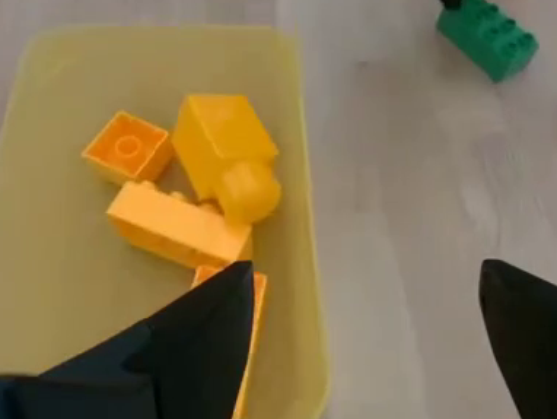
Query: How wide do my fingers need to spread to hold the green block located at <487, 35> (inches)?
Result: To fit around the green block located at <487, 35>, the fingers should spread 1.3 in.
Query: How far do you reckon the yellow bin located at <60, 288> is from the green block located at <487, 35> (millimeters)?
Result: The 3D distance between the yellow bin located at <60, 288> and the green block located at <487, 35> comes to 286 mm.
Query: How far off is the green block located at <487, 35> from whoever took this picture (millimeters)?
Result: The estimated depth of the green block located at <487, 35> from the camera is 302 mm.
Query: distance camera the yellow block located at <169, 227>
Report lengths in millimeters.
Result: Along the camera's viewing axis, the yellow block located at <169, 227> is 205 mm out.
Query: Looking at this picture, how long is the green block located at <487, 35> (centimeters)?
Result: The span of the green block located at <487, 35> along its longest direction is 5.8 cm.
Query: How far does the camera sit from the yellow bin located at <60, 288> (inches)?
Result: The camera is separated from the yellow bin located at <60, 288> by 8.7 in.
